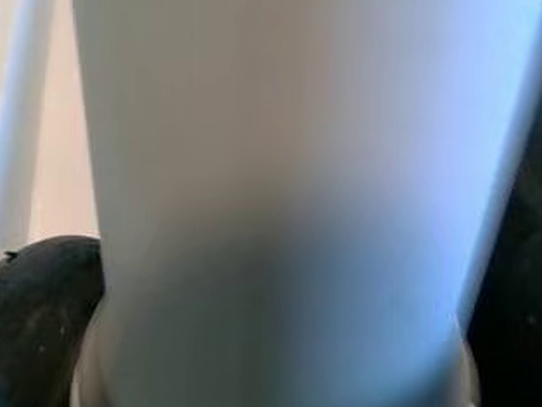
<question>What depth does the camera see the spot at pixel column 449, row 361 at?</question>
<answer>6.5 cm</answer>
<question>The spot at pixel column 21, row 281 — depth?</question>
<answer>7.4 cm</answer>
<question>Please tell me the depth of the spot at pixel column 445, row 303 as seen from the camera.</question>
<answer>6.1 cm</answer>
